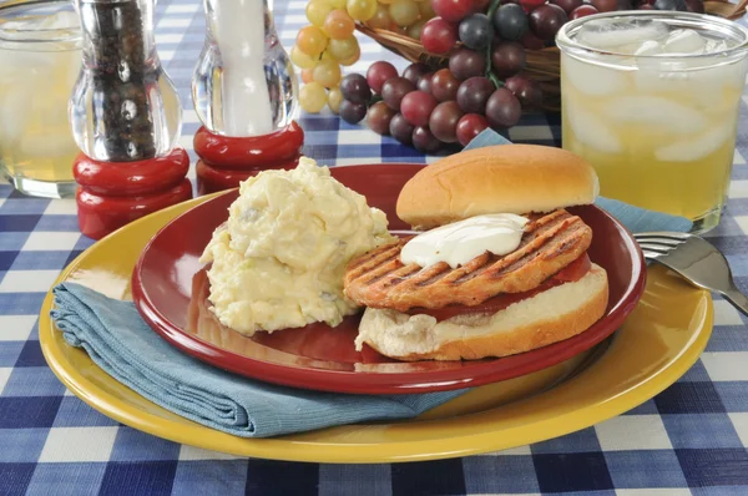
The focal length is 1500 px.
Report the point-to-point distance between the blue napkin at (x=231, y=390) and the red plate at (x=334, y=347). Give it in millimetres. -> About 83 millimeters.
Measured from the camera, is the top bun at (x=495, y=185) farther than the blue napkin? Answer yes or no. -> Yes.
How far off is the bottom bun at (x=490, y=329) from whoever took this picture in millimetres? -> About 624 millimeters.
